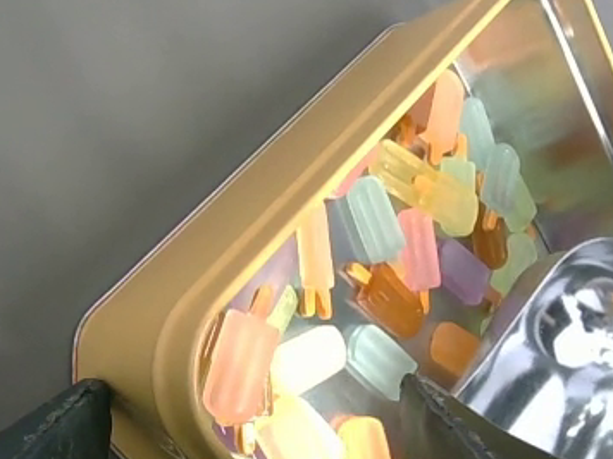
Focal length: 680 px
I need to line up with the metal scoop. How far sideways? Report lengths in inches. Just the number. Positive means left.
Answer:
-4
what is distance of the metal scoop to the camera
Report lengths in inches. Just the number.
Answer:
8
